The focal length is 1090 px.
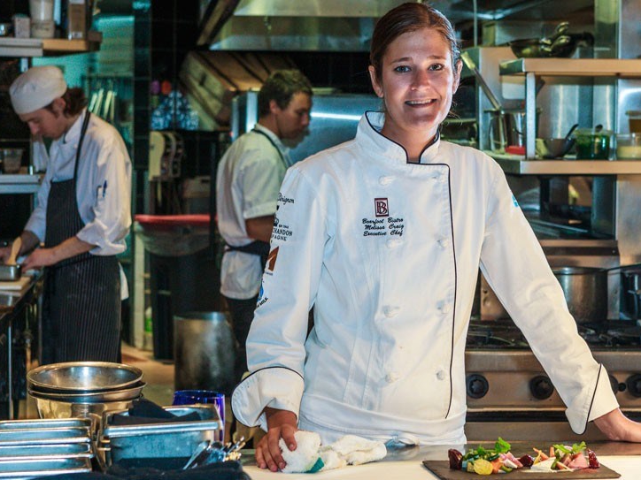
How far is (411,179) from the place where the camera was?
2374 mm

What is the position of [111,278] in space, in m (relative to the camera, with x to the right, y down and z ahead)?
(-0.94, 0.17, 4.84)

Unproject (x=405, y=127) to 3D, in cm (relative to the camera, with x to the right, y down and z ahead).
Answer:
(18, -24, 235)

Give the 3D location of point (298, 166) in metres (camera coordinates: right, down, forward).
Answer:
(-0.05, -0.16, 2.39)

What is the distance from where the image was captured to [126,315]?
341 inches

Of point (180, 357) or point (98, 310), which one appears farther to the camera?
point (180, 357)

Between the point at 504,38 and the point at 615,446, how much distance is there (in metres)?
3.28

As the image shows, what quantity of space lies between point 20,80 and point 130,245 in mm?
3958

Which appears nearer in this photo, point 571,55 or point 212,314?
point 571,55

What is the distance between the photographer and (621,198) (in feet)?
13.8

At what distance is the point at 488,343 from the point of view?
3532 mm

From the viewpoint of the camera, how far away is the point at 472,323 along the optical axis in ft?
12.9

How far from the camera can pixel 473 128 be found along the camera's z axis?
4.81 metres

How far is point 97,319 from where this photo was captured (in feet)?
15.7

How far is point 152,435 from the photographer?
1715 mm

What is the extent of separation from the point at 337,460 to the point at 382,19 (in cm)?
101

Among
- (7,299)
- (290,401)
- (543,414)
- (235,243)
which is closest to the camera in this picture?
(290,401)

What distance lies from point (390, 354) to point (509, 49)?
2473mm

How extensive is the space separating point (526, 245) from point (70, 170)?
2.90m

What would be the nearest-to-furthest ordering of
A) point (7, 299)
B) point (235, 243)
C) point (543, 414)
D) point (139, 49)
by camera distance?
point (543, 414), point (7, 299), point (235, 243), point (139, 49)

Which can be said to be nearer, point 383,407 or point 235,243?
point 383,407

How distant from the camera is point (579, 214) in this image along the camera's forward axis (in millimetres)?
4685

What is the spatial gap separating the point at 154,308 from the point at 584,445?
6316 millimetres
